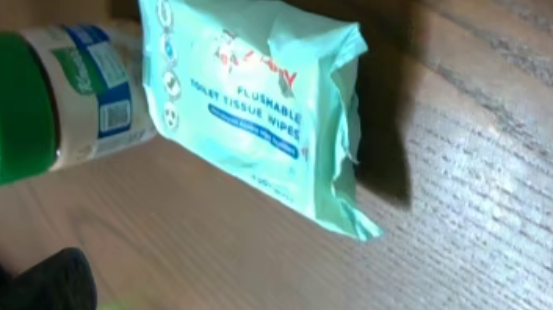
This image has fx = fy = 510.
If the gripper were lined up over the pale green wipes pack but meant to reach the green-lidded jar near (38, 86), which way should it shift in the image, right or left?
Left.
To make the green-lidded jar bump the pale green wipes pack by a sideways shove, should the shove go rightward or leftward, as the camera sees it?
Rightward.
